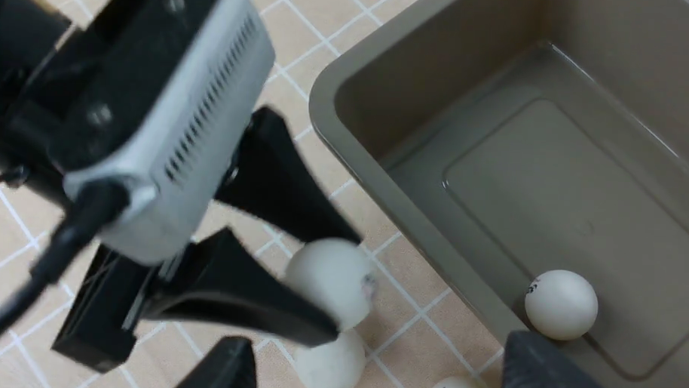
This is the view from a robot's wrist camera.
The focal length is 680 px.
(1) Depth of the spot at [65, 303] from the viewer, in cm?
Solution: About 42.1 cm
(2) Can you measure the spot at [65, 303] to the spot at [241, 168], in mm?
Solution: About 207 mm
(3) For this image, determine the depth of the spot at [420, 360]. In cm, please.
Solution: About 40.6 cm
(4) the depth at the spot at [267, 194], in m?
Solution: About 0.286 m
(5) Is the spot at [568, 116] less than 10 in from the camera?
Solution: No
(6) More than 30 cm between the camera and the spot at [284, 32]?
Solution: Yes
